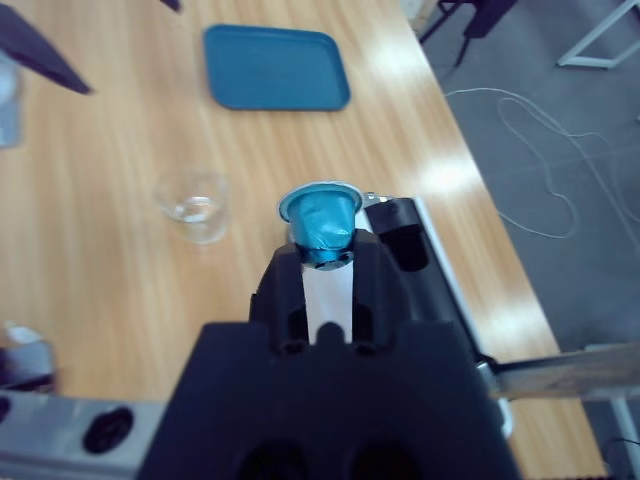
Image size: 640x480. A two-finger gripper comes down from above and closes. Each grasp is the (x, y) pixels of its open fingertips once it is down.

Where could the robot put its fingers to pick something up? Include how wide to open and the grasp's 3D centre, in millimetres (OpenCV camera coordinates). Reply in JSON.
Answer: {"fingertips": [[195, 212], [203, 240]], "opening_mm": 41, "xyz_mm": [-172, -37, 397]}

